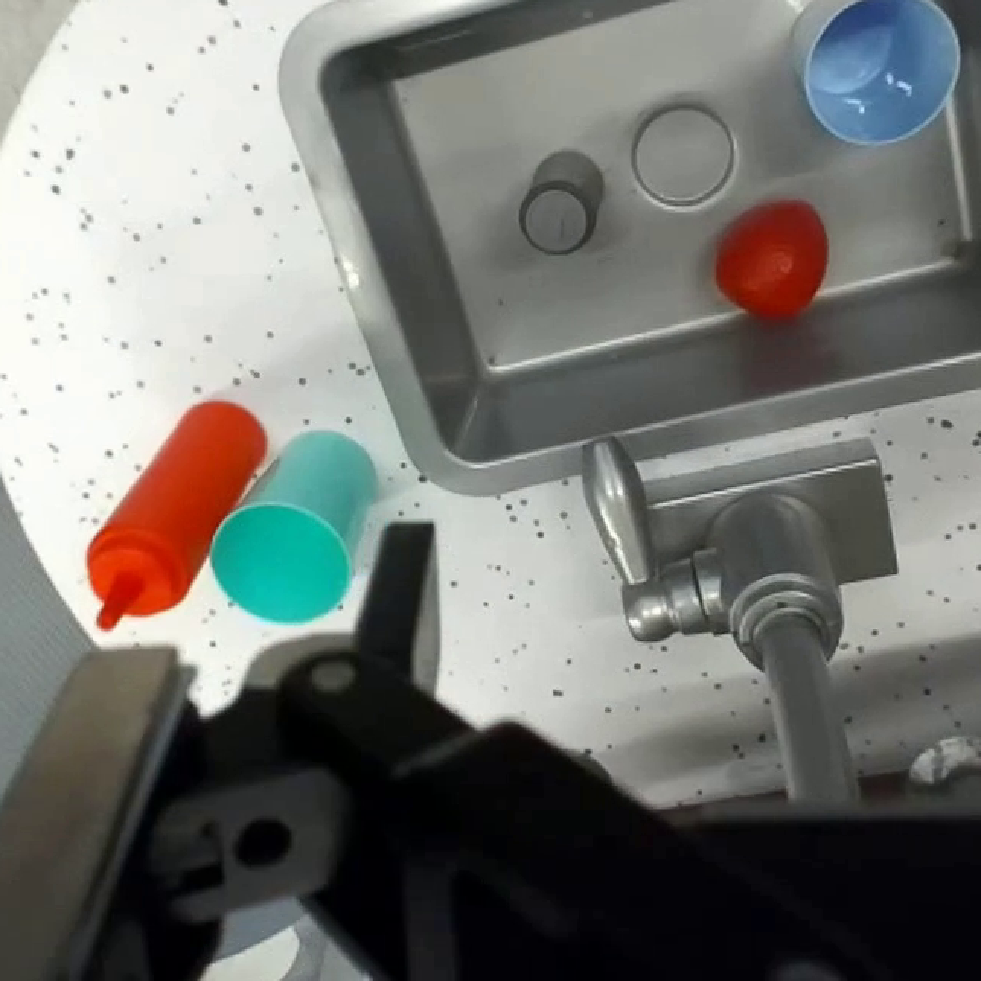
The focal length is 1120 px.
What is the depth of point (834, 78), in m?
0.382
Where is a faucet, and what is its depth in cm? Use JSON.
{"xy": [777, 555], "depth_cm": 37.5}
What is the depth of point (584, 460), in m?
0.401
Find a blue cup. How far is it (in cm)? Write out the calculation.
Pixel: (881, 67)
Edge pixels: (805, 94), (957, 43)
Size in the image = √((957 − 805)² + (94 − 43)²) = 160 px
Physical size ≈ 5.2 cm
Distance from the camera = focal length × physical size / size in the image = 1120 × 5.2 / 160 = 36.4 cm
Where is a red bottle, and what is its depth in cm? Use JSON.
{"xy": [180, 504], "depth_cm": 38.8}
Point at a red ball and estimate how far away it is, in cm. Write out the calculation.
Pixel: (773, 259)
Edge pixels: (771, 203), (771, 320)
Size in the image = 320 − 203 = 117 px
Physical size ≈ 4.6 cm
Distance from the camera = focal length × physical size / size in the image = 1120 × 4.6 / 117 = 44.0 cm
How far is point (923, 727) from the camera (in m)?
0.472
